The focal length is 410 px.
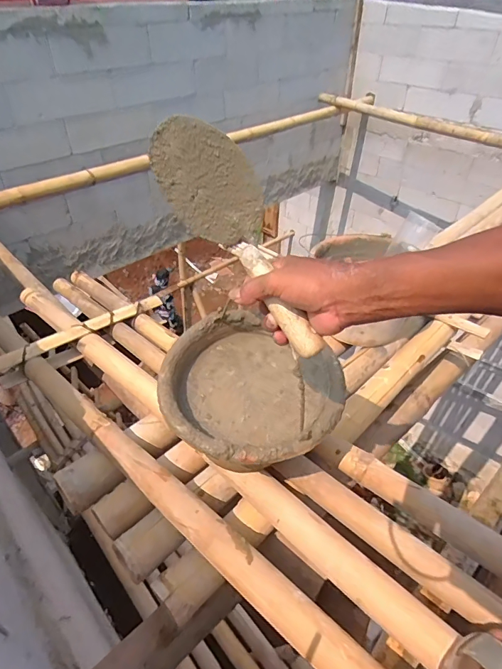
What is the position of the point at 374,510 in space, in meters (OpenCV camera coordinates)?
(0.183, 0.262, 0.609)

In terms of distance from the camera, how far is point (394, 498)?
644mm

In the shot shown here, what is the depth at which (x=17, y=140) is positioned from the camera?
7.149 ft

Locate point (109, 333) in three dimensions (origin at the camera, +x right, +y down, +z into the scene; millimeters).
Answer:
(-336, -3, 976)

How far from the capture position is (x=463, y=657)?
446mm

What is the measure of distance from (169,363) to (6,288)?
2339 mm

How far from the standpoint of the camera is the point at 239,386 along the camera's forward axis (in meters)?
0.604

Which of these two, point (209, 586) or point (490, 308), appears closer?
point (490, 308)

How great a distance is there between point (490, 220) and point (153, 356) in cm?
151.3

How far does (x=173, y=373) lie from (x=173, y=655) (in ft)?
1.512

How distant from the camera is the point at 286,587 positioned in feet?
1.715

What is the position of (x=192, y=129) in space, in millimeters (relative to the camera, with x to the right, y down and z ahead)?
(-59, -205, 409)

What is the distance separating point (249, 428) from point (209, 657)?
76.89 inches

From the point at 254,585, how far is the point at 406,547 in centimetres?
21.6

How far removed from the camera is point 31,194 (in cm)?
218.7

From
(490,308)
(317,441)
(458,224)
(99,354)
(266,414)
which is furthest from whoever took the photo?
(458,224)

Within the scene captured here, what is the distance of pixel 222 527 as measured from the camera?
0.585m

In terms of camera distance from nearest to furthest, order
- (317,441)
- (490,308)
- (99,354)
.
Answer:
(490,308)
(317,441)
(99,354)

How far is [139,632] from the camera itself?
2.128 ft

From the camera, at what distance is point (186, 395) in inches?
23.21

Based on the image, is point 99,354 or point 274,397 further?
point 99,354

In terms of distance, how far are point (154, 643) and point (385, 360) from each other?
0.743 meters

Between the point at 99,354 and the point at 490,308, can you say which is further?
the point at 99,354
